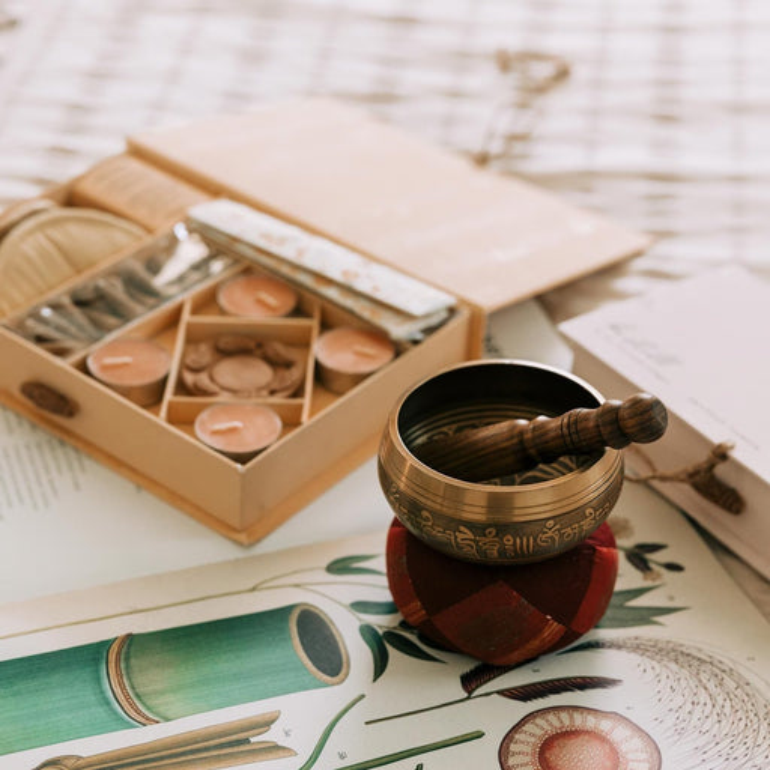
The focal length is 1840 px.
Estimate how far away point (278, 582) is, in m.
0.753
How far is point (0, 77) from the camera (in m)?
1.094
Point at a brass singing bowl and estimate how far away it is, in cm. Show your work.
Location: (501, 501)
Endpoints: (384, 432), (612, 507)
Size in the image = √((612 - 384)² + (507 - 432)²) = 240 px
Real size ≈ 8.8 cm
Depth = focal length × real size / size in the image = 1840 × 8.8 / 240 = 67.5 cm
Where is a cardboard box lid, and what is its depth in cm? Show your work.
Location: (394, 199)
Endpoints: (128, 140), (642, 248)
Size in the image = √((642 - 128)² + (248 - 140)²) = 525 px
Real size ≈ 27.3 cm
Depth = focal length × real size / size in the image = 1840 × 27.3 / 525 = 95.7 cm
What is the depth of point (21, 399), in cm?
83.9
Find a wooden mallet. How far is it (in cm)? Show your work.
Location: (543, 438)
Endpoints: (423, 462), (666, 414)
Size in the image = √((666 - 423)² + (462 - 414)²) = 248 px
Real size ≈ 9.1 cm
Depth = focal length × real size / size in the image = 1840 × 9.1 / 248 = 67.5 cm
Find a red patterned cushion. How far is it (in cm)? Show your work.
Location: (501, 596)
Endpoints: (393, 596), (609, 596)
Size in the image = 609 - 393 = 216 px
Real size ≈ 8.2 cm
Depth = focal length × real size / size in the image = 1840 × 8.2 / 216 = 69.9 cm
